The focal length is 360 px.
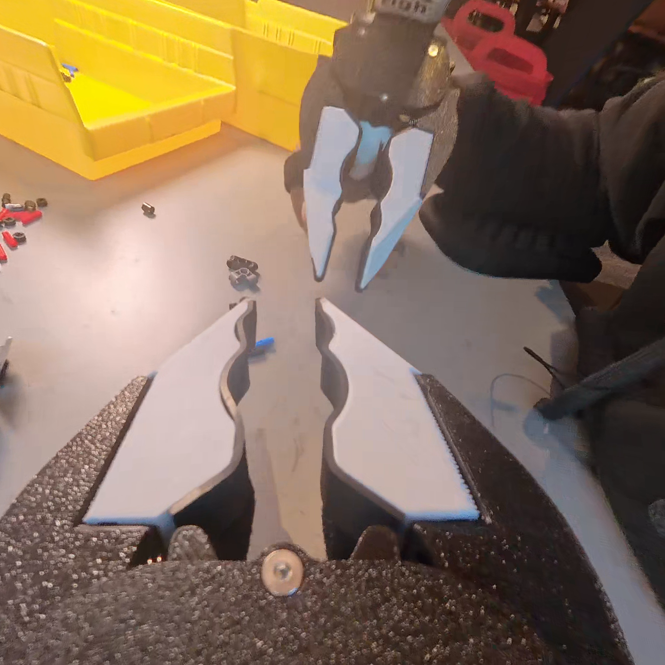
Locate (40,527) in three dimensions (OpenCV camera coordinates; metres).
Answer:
(-0.049, 0.033, 0.055)

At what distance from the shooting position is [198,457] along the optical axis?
70 millimetres

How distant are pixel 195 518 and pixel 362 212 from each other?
14.30 inches

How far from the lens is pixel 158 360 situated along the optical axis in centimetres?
20.7

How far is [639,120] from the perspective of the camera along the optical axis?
1.059 ft

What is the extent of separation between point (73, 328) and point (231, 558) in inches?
6.41

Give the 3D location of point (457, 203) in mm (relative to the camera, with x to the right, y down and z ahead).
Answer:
(120, -127, 381)

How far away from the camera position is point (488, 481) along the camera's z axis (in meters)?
0.072

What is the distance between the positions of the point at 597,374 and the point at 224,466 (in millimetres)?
224

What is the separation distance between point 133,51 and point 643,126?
1.724 ft

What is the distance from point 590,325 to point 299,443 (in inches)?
9.39

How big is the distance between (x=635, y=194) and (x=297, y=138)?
0.326 meters

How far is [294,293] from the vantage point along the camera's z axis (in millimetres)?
277

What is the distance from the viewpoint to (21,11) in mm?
410

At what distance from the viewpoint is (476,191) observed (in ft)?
1.198

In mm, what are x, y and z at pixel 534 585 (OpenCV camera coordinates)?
(30, 38, 57)

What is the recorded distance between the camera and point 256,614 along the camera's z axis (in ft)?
0.150

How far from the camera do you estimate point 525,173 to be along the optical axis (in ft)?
1.157
